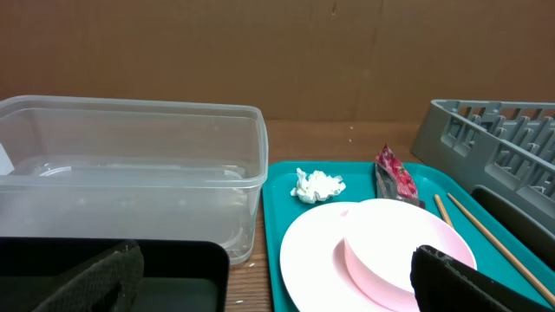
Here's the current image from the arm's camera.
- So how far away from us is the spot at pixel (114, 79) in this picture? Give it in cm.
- roughly 54.6 cm
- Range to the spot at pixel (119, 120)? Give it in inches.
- roughly 14.8 in
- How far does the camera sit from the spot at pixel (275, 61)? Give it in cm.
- roughly 56.6 cm
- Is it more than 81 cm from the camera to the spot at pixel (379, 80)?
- no
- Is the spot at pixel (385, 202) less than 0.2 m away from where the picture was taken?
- no
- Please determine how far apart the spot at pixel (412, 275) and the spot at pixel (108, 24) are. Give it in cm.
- roughly 59.9 cm
